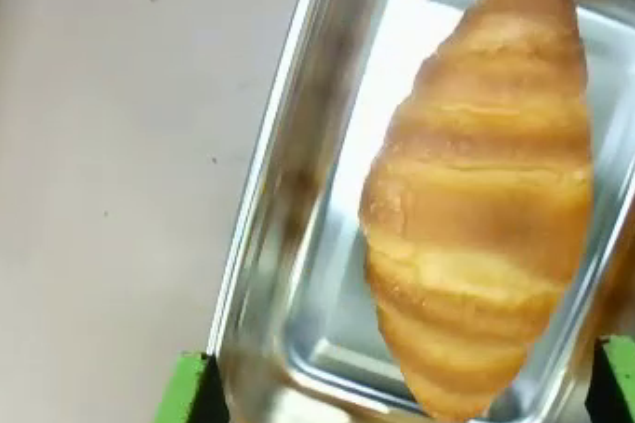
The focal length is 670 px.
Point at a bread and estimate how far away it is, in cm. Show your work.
Location: (483, 192)
Edges: (362, 194), (591, 194)
Apparent size = 591 - 362 = 229 px
Actual size ≈ 6.6 cm
Depth = focal length * actual size / apparent size = 670 * 6.6 / 229 = 19.3 cm
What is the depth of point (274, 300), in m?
0.231
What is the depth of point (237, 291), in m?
0.187
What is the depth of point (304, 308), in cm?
24.0
